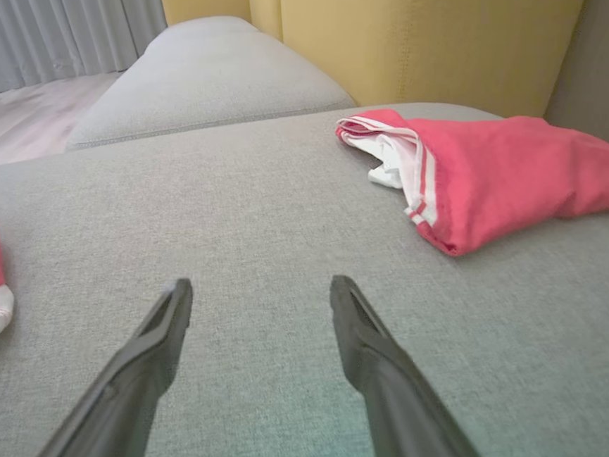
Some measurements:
Seen from the camera, the yellow backrest at (424, 35) lies at a depth of 23 inches.
Subtracting the depth of the spot at pixel (593, 310) from that of the spot at pixel (34, 32) gives 108 inches.
The photo places the spot at pixel (595, 149) at a depth of 12 inches.
Comparing the spot at pixel (142, 417) with the spot at pixel (156, 91), the object at greater depth is the spot at pixel (156, 91).
